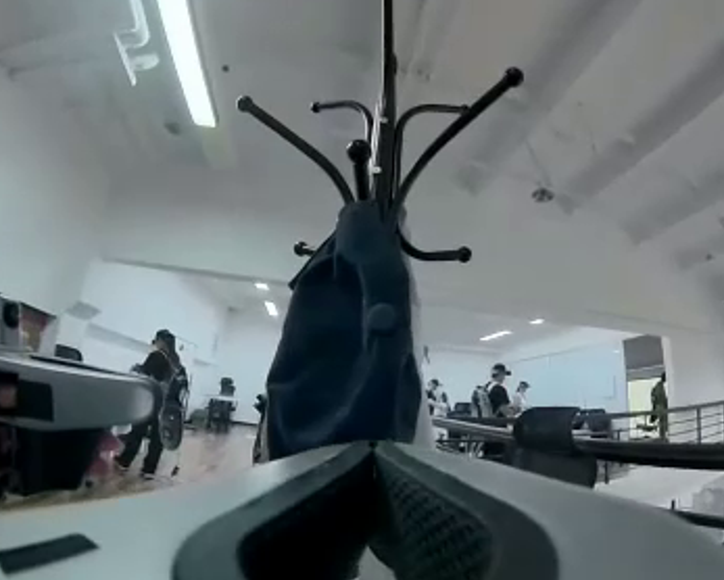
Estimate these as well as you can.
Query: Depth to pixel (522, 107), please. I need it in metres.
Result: 2.4
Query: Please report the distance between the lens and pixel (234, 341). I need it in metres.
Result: 5.6
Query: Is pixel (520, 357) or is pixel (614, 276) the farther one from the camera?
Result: pixel (520, 357)
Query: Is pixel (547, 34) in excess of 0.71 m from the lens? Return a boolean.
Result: True
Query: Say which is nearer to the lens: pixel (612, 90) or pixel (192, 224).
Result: pixel (612, 90)
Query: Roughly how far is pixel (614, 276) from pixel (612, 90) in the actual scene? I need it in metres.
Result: 2.7
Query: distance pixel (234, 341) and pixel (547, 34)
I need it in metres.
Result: 6.1
